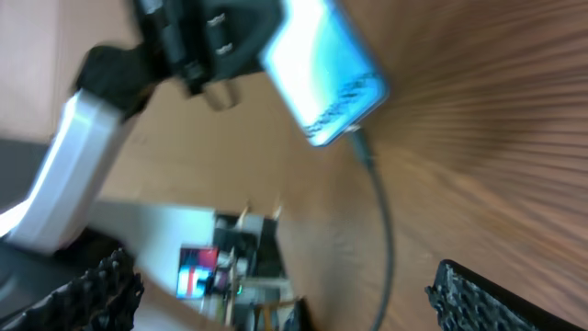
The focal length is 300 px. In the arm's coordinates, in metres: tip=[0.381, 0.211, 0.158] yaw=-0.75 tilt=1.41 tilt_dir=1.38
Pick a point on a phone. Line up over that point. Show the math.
Phone: pixel (323, 70)
Where the gripper would land: right of the image
Gap right in the image: about -0.015 m
Gap up in the image: about 0.122 m
Image right, in the arm's axes = (cos(yaw), sin(yaw)) = (cos(-0.75), sin(-0.75)) = (0.732, -0.682)
Image up, in the arm's axes = (-sin(yaw), cos(yaw)) = (0.682, 0.732)
Move = gap right * image right + gap up * image up = -0.015 * (0.732, -0.682) + 0.122 * (0.682, 0.732) = (0.072, 0.100) m
Goal = tip + move = (0.381, 0.211) + (0.072, 0.100) = (0.453, 0.311) m
Length of the move = sqrt(0.072^2 + 0.100^2) = 0.123 m
Lined up to begin with (within 0.02 m)? 0.123 >= 0.02, so no
